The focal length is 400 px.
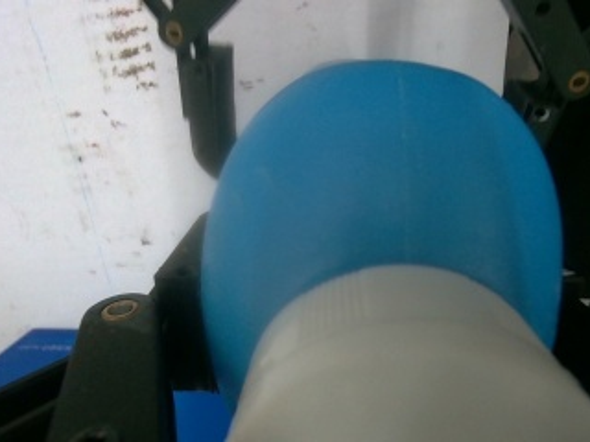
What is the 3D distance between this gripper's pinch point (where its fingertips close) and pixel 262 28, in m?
0.191

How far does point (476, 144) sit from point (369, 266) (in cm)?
3.3

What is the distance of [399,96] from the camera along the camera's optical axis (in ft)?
0.267

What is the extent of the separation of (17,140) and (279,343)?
320 millimetres

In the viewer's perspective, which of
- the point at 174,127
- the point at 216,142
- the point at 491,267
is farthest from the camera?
the point at 174,127

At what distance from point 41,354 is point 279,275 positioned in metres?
0.332

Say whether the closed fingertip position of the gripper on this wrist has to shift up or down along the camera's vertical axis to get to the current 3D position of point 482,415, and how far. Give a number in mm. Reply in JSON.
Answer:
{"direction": "down", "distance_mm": 16}

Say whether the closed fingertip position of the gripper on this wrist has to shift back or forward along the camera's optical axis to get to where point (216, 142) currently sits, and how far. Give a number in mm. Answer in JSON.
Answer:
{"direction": "forward", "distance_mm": 34}

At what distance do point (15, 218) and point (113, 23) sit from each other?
0.175m

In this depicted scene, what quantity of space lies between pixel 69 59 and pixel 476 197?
0.290 meters

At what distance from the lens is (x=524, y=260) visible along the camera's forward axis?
0.078m

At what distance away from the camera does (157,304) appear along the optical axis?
0.299 ft

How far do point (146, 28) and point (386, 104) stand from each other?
234 millimetres

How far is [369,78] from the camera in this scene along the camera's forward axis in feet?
0.274

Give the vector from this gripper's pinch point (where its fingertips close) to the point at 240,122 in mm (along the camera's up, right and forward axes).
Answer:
(74, -51, 160)

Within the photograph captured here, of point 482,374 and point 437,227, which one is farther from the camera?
point 437,227

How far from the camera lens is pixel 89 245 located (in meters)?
0.324

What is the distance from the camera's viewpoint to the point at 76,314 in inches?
13.83

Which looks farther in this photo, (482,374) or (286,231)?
(286,231)

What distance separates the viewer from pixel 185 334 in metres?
0.095

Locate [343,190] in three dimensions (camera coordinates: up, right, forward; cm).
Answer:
(0.6, 1.0, 7.9)

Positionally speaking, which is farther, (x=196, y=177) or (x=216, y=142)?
(x=196, y=177)

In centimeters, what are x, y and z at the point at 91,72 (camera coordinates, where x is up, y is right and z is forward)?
(10.0, -13.8, 27.5)

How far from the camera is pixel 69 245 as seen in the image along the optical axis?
327 millimetres

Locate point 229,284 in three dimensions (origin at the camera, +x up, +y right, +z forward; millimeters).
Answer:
(-13, -14, 85)

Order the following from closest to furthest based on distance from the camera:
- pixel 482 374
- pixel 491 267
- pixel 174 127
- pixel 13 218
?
1. pixel 482 374
2. pixel 491 267
3. pixel 174 127
4. pixel 13 218

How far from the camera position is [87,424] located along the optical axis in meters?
0.059
